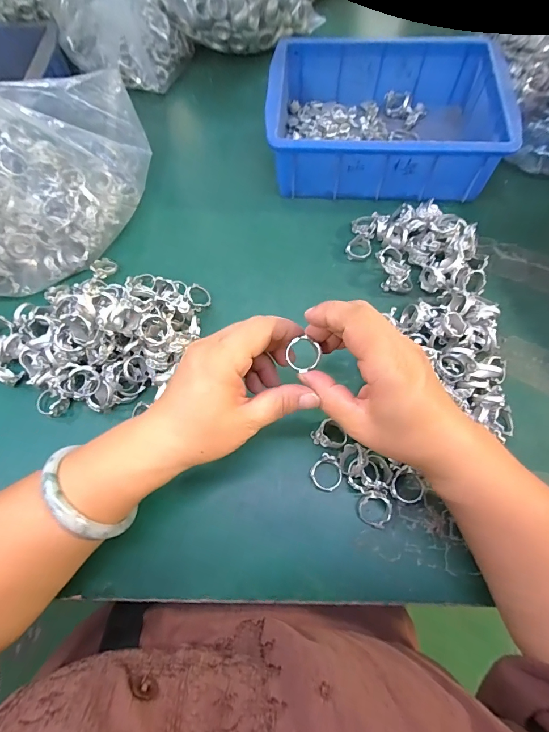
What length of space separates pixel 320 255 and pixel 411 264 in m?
0.094

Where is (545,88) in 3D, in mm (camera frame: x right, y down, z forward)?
(308, -315, 411)

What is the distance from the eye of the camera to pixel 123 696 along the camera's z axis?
0.173 meters

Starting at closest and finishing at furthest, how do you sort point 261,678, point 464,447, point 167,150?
point 261,678 → point 464,447 → point 167,150

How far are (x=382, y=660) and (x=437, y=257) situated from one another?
0.337 metres

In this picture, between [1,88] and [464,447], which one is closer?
[464,447]

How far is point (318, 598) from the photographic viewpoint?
26.6 cm

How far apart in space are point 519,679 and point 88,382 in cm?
37.0

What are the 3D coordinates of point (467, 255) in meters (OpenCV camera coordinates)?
(0.190, -0.109, 0.356)

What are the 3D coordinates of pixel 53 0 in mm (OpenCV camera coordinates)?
(-266, -438, 434)

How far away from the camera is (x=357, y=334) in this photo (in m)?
0.207

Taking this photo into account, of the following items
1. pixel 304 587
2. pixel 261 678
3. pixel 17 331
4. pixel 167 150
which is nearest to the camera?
pixel 261 678

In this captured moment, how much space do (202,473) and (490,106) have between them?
18.38 inches

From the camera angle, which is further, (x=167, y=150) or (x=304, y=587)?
(x=167, y=150)

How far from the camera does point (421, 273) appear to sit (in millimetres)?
361

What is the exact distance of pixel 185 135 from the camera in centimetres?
47.2

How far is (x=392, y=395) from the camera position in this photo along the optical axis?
207mm

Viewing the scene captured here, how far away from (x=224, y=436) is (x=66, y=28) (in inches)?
22.34

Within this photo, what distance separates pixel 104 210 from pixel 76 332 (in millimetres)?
163

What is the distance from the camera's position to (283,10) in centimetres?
48.3

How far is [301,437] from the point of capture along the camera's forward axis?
1.016 feet

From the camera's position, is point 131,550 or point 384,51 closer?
point 131,550

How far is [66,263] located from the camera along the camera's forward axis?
1.211 feet
